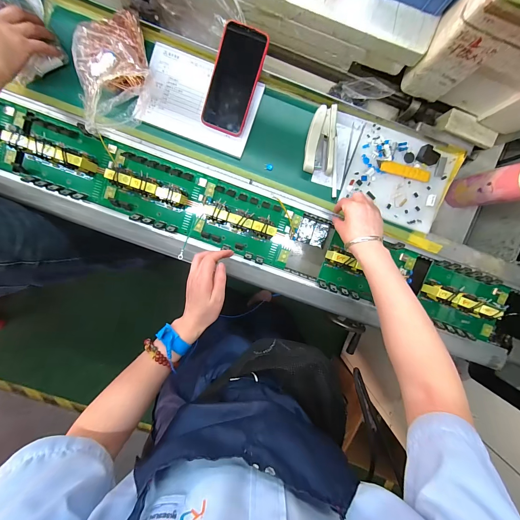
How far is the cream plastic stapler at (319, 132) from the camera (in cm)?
47.9
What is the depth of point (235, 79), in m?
0.453
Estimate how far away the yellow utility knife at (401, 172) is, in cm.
49.2
